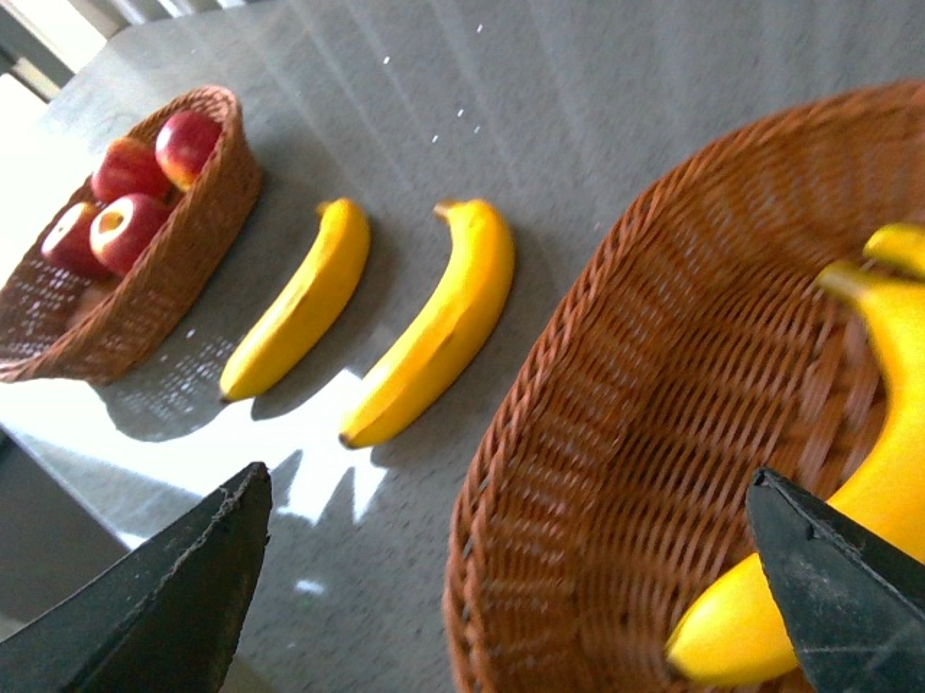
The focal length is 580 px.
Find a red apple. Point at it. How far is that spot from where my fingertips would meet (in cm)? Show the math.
Where the fingertips would meet: pixel (508, 482), depth: about 10.0 cm
Red apple: pixel (188, 137), depth: about 49.2 cm
Forward = object depth - fingertip depth = 49.2 - 10.0 = 39.2 cm
Right of the fingertips: about -24.4 cm
Down from the fingertips: about -20.8 cm
Distance = sqrt(forward^2 + right^2 + down^2) = sqrt(39.2^2 + (-24.4)^2 + (-20.8)^2) = 50.6 cm
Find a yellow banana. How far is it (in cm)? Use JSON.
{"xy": [454, 324], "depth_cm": 31.4}
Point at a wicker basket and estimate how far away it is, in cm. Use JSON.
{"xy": [155, 295], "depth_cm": 45.2}
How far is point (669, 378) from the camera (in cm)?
27.0
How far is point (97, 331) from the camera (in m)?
0.43
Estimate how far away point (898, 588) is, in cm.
7.0
